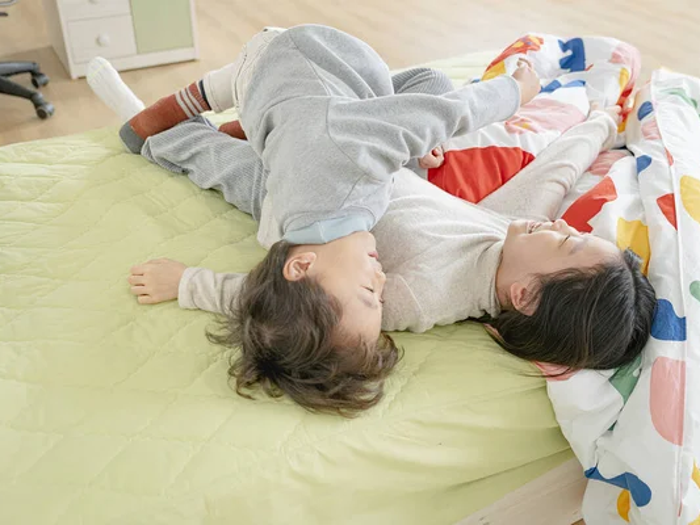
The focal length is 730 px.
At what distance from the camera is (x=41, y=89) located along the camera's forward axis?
2985 mm

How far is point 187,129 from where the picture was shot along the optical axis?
66.7 inches

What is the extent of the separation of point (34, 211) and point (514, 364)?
3.36 feet

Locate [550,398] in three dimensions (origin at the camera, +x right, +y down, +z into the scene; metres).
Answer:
(0.34, 0.23, 1.23)

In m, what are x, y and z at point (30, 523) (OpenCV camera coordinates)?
(-0.43, 0.35, 0.98)

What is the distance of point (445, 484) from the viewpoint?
1191 mm

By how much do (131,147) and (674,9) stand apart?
3.23 metres

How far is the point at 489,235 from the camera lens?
1385 millimetres

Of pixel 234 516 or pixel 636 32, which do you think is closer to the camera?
pixel 234 516

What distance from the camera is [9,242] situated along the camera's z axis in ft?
4.78

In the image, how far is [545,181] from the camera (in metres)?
1.54

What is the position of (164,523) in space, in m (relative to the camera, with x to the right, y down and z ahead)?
(-0.26, 0.36, 1.01)

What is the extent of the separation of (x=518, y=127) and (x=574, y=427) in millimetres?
770

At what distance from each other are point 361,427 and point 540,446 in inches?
13.1

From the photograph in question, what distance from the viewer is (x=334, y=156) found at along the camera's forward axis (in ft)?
4.07

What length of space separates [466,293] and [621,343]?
0.28 meters

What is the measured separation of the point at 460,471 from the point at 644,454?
0.29 m

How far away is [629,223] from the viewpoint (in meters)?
1.39

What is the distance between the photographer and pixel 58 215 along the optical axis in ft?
5.01

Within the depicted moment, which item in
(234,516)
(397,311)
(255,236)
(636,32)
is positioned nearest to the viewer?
(234,516)

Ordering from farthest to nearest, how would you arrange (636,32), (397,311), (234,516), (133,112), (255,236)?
(636,32) → (133,112) → (255,236) → (397,311) → (234,516)

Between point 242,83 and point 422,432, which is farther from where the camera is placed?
point 242,83

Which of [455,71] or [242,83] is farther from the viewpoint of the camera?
[455,71]
